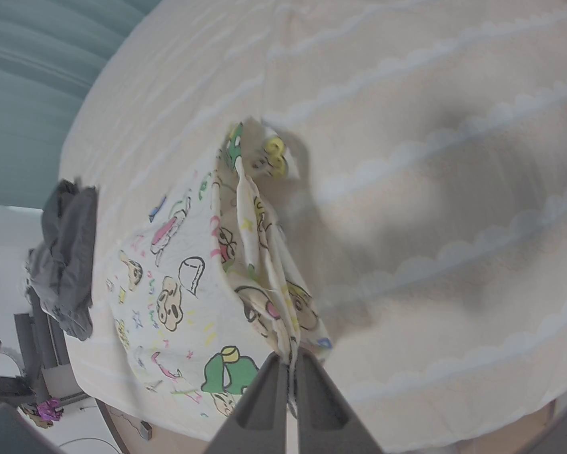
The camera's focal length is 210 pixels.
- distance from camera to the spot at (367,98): 14.5 centimetres
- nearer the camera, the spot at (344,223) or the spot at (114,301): The spot at (344,223)
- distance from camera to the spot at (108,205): 33.7 centimetres
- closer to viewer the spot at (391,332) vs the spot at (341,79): The spot at (391,332)
